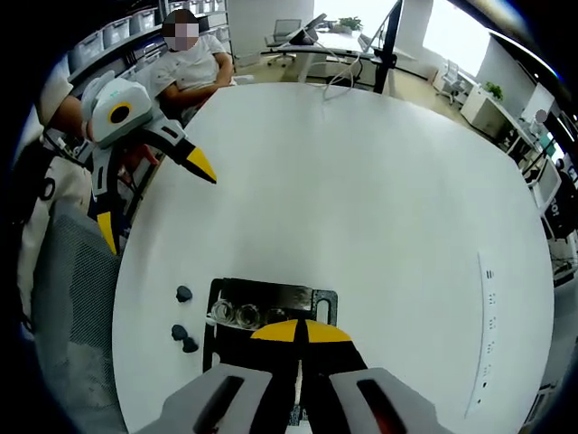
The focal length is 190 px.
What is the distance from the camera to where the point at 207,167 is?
7.62 inches

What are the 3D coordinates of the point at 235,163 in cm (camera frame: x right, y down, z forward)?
(-9.7, -10.2, 27.5)

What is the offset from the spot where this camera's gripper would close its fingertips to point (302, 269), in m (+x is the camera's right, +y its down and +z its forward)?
(0.001, -0.017, 0.081)

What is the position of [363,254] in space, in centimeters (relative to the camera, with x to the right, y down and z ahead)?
(7.8, 3.0, 21.4)

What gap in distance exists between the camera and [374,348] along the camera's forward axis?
0.166 meters

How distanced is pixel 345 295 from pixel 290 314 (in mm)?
75

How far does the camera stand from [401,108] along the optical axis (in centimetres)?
37.8

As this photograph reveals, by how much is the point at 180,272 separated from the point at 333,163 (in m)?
0.264

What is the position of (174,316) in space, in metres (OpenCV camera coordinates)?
(-0.147, 0.106, 0.177)

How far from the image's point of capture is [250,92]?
1.284 ft

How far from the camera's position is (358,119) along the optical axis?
1.094 ft

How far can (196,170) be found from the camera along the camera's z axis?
19.0cm

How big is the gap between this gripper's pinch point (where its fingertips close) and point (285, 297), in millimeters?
31

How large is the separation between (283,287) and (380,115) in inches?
16.37

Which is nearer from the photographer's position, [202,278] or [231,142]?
[202,278]

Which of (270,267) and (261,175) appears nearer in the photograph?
(270,267)

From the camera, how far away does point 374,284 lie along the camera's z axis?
198 millimetres

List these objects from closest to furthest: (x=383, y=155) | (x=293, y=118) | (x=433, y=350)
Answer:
(x=433, y=350) < (x=383, y=155) < (x=293, y=118)

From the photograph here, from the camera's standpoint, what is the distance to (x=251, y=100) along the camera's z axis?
368 mm

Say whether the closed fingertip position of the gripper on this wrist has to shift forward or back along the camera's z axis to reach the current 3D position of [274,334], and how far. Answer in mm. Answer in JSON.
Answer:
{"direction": "back", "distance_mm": 37}

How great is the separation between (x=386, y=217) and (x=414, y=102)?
304.4 centimetres

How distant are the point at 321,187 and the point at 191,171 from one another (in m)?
0.170

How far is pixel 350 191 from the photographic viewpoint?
252mm

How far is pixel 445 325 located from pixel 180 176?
0.453 metres

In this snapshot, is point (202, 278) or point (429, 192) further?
point (429, 192)

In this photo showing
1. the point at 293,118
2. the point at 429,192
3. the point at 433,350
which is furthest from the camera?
the point at 293,118

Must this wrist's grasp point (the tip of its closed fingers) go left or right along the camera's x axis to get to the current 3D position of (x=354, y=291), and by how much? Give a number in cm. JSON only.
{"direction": "right", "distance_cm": 5.9}
